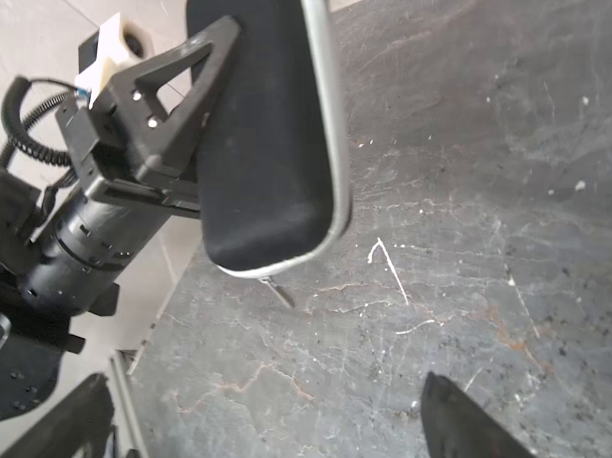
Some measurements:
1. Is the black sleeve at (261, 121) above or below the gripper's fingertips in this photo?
In the photo, the black sleeve at (261, 121) is above the gripper's fingertips.
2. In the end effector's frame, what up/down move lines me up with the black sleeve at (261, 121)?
It's 44 mm up in the gripper's frame.
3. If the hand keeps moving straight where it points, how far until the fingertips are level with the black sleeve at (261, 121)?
The black sleeve at (261, 121) is 90 mm ahead.
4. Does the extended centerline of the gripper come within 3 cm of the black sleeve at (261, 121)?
Nope.
